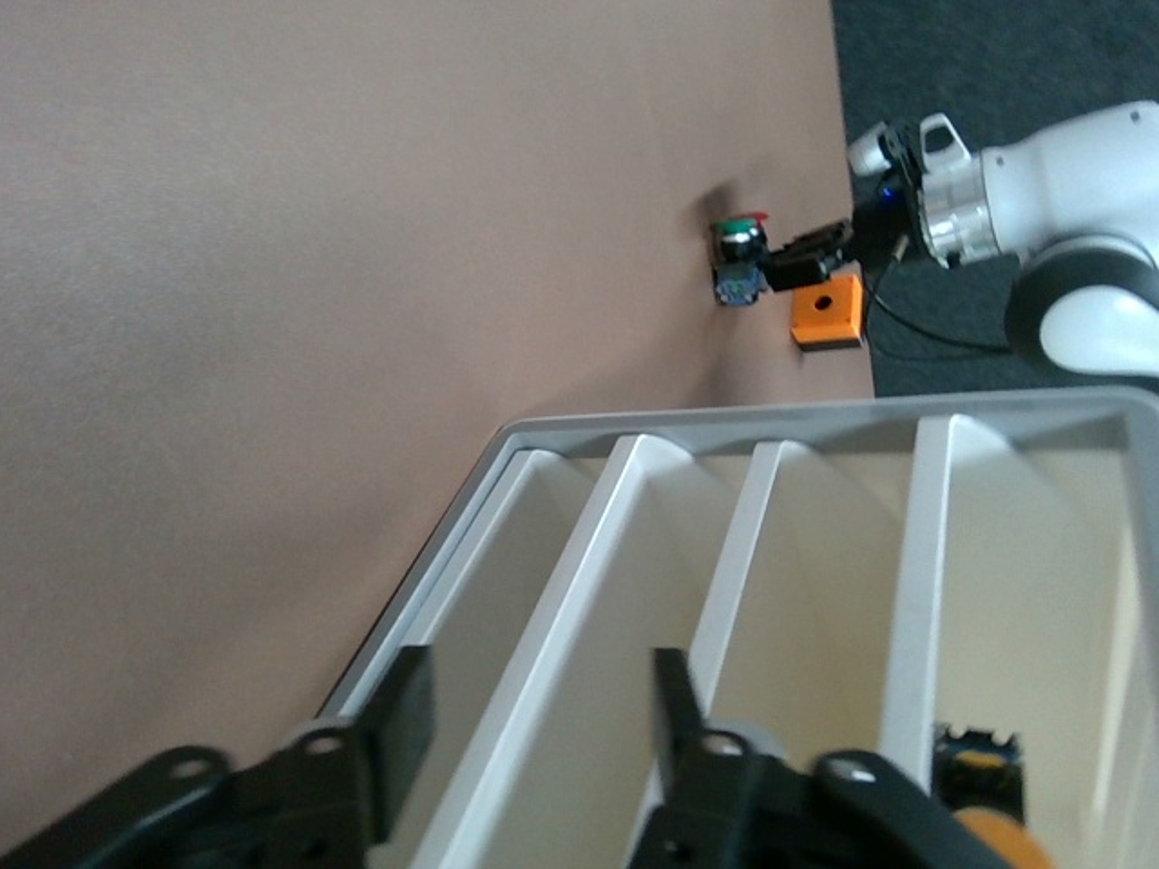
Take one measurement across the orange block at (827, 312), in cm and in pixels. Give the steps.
Real size ≈ 8.5 cm
Opposite edges: (792, 312), (862, 312)
Size in pixels = 862 - 792 = 70 px
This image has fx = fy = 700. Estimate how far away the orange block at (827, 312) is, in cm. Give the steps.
Distance from the camera = focal length × real size / size in pixels = 700 × 8.5 / 70 = 85.0 cm
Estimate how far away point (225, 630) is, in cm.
25.5
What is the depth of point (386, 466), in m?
0.32
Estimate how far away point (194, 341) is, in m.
0.25
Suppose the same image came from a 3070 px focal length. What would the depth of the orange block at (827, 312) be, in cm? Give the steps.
Distance from the camera = focal length × real size / size in pixels = 3070 × 8.5 / 70 = 372.8 cm
